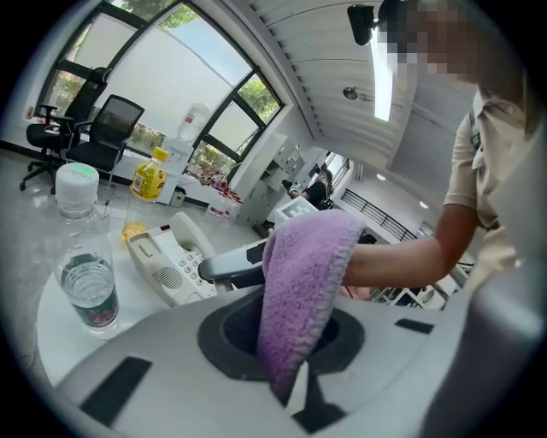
How far away from the viewer does the spot at pixel (210, 173) sit? No need to be exact. Write numbers in words.
Answer:
Seven feet.
Depth comparison between the spot at pixel (236, 170) and the spot at pixel (329, 290): which is farther?
Answer:
The spot at pixel (236, 170).
How far is the spot at pixel (360, 131) to the spot at pixel (210, 173)? No need to be exact. Write numbers in words.
Answer:
Ten feet.
Guess how far the spot at pixel (254, 127) is from the lens. No need to be exact. Write numbers in words.
Answer:
Seven feet.
From where this photo was taken, how far away is the spot at pixel (256, 176)? No need to be exact. Write numbers in words.
Answer:
Seven feet.
Camera-to-spot at pixel (360, 131) range? No need to be exact. Write numbers in words.
Answer:
Six feet.
